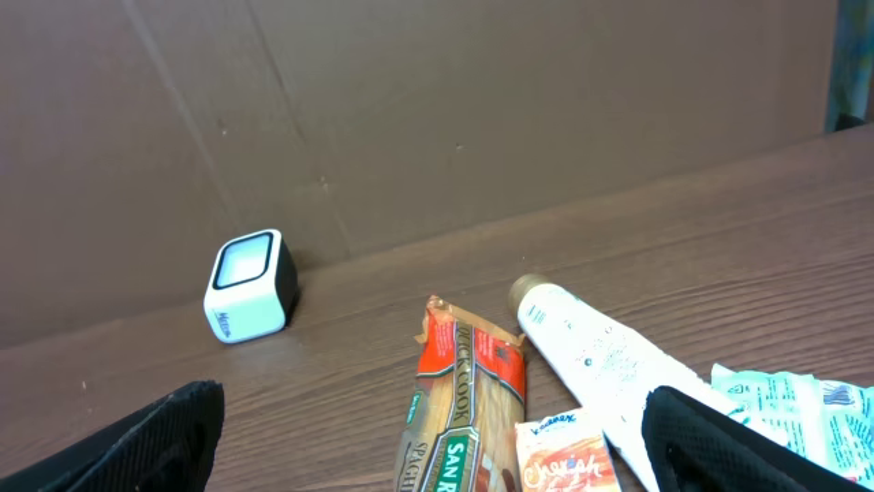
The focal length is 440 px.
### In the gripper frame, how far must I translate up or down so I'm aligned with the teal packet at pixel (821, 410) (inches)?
The up/down move of the end effector in its own frame that lines it up with the teal packet at pixel (821, 410) is 4.4 in down.

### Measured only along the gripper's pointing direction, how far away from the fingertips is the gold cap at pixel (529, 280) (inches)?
10.6 in from the fingertips.

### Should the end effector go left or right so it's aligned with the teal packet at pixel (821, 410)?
Right!

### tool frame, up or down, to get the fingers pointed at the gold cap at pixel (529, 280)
To aim directly at the gold cap at pixel (529, 280), the end effector must shift, in its own frame, down.

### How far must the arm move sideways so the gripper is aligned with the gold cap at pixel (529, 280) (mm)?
For the gold cap at pixel (529, 280): 83 mm right.

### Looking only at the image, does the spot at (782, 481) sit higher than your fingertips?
No.

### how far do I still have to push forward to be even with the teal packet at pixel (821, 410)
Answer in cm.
11.0 cm in the pointing direction.

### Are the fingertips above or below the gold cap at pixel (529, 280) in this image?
The fingertips appear below the gold cap at pixel (529, 280) in the image.

